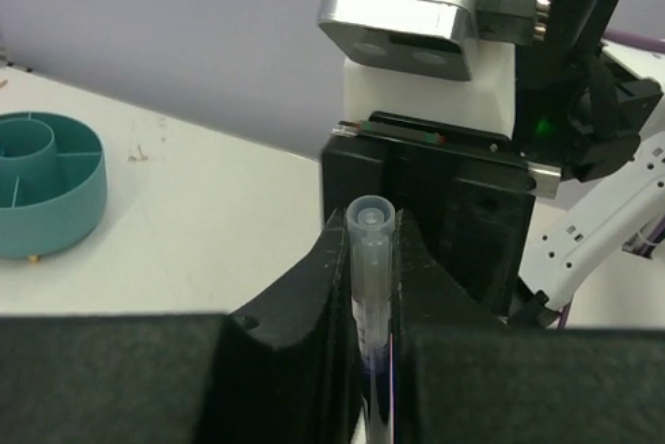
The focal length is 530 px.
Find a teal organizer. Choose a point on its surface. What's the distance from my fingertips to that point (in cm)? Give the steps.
Where the fingertips would meet: pixel (371, 245), depth: about 14.8 cm
Teal organizer: pixel (31, 200), depth: about 53.5 cm
Ahead = object depth - fingertip depth = 53.5 - 14.8 = 38.7 cm
Right of the fingertips: about -36.9 cm
Down from the fingertips: about 1.9 cm
Straight-line distance = sqrt(ahead^2 + right^2 + down^2) = sqrt(38.7^2 + (-36.9)^2 + 1.9^2) = 53.5 cm
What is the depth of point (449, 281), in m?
0.095
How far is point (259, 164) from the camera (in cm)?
75.9
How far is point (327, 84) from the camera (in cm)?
77.1
